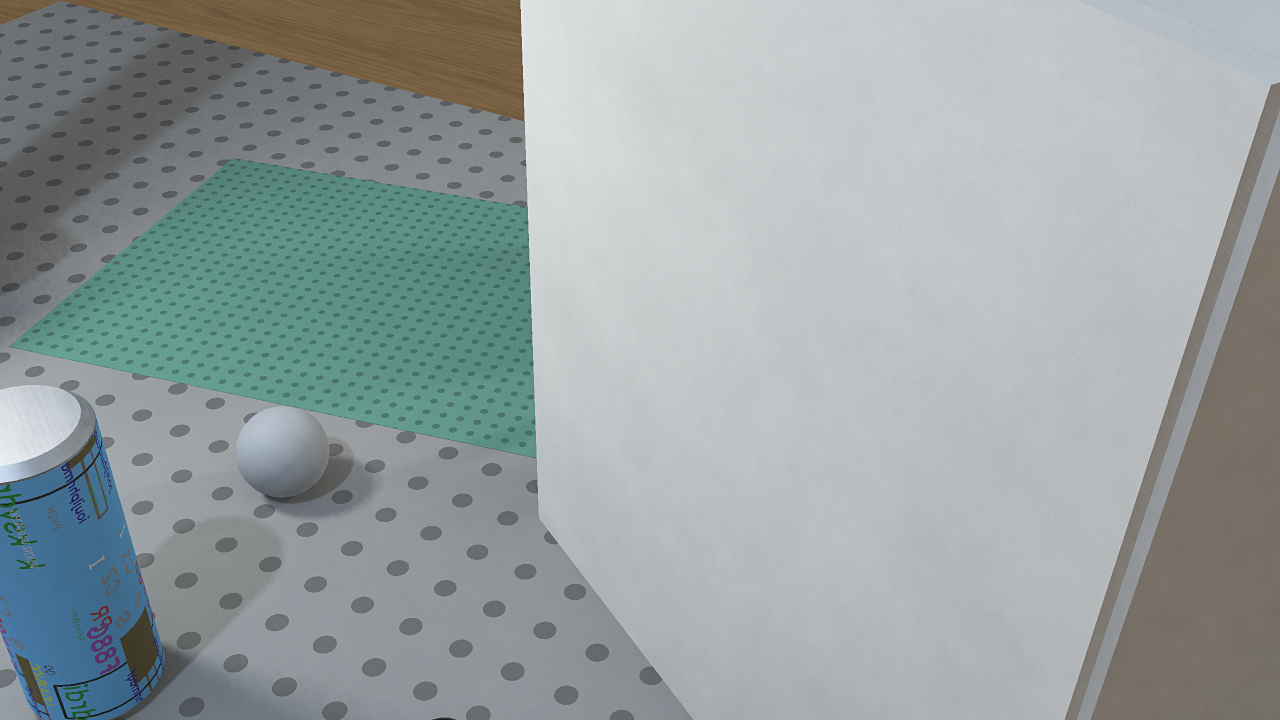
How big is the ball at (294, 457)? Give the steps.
Physical size ~ 4.2 cm
Edges: (241, 431), (323, 472)
Size in pixels = sqrt((323 - 241)**2 + (472 - 431)**2) = 92 px
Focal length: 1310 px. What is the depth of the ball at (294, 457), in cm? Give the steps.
Distance from the camera = focal length * physical size / size in pixels = 1310 * 4.2 / 92 = 59.8 cm
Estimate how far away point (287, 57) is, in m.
3.333
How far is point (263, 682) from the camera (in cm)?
53.4
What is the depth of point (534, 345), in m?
0.555
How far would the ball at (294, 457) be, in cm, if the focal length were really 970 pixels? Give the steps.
Distance from the camera = focal length * physical size / size in pixels = 970 * 4.2 / 92 = 44.3 cm
